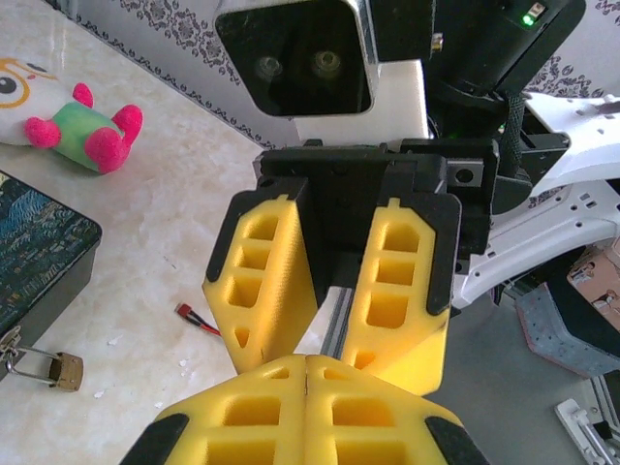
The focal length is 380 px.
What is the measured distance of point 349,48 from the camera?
0.102 m

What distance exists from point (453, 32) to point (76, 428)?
1.314 ft

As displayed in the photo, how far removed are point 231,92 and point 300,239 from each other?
26.77 inches

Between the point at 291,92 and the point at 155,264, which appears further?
the point at 155,264

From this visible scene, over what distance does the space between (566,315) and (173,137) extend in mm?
742

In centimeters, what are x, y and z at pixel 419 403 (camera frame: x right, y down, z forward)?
(2.1, 3.0, 6.8)

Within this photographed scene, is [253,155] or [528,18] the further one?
[253,155]

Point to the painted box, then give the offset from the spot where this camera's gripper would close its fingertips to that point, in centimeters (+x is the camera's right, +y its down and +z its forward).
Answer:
[39, 243], offset (-22.5, -2.8, 22.5)

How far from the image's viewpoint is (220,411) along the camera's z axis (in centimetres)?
6.7

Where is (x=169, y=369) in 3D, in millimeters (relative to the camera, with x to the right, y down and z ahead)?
(-139, 139, 392)

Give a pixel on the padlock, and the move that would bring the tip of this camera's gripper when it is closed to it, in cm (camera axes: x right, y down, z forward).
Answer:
(61, 370), offset (-20.8, 8.1, 22.9)

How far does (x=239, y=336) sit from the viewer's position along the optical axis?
4.48 inches

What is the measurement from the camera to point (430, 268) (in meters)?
0.107

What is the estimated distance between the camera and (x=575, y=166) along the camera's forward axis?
10.40 inches

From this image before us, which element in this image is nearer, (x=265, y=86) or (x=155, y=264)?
(x=265, y=86)

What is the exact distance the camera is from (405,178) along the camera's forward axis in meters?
0.125

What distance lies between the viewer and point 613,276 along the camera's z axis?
57.4cm

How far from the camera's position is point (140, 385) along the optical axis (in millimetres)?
371

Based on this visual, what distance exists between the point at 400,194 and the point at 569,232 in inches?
13.91

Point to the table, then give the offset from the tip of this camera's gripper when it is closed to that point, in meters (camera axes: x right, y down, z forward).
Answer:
(156,233), offset (-0.188, -0.036, 0.391)
